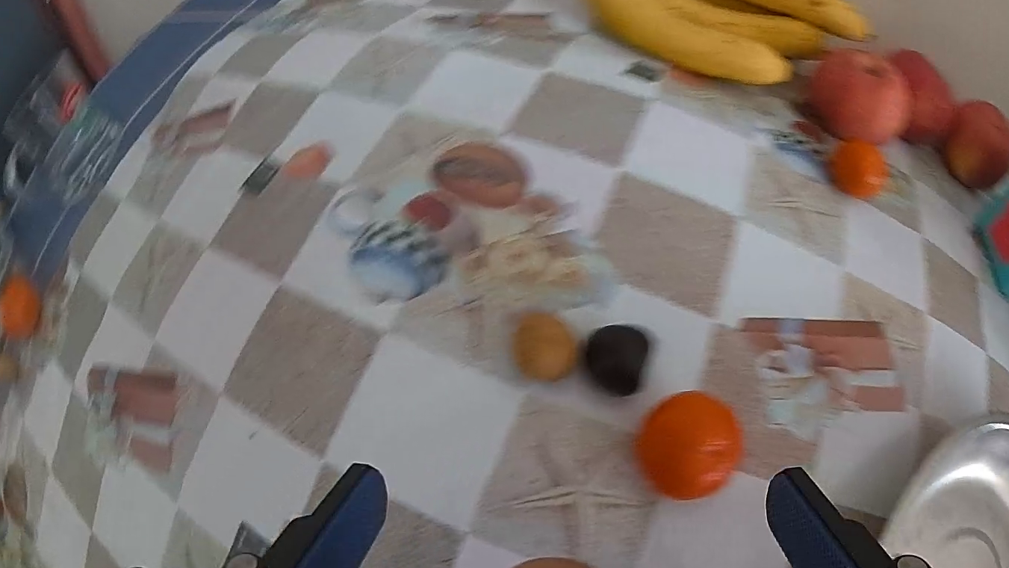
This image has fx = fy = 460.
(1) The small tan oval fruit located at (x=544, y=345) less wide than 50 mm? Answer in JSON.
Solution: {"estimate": true}
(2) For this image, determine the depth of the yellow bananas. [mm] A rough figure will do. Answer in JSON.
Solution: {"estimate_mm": 254}
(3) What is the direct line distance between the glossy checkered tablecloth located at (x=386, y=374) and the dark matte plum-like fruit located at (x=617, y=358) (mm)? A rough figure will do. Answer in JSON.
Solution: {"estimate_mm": 95}
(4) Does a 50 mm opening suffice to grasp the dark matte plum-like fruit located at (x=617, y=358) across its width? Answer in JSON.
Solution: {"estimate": true}
